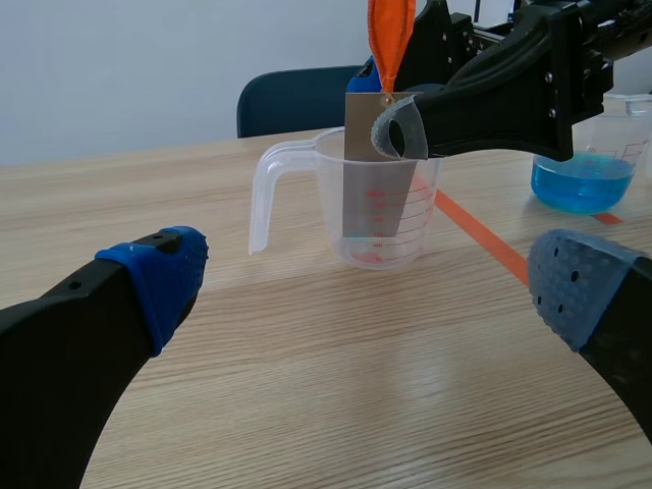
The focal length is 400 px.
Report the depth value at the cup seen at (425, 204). About 26.2 cm.
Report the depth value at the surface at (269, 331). About 24.0 cm.
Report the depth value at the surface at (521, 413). About 18.5 cm.
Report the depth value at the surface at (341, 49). About 162.4 cm.
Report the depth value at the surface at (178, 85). About 111.2 cm.
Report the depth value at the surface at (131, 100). About 106.6 cm.
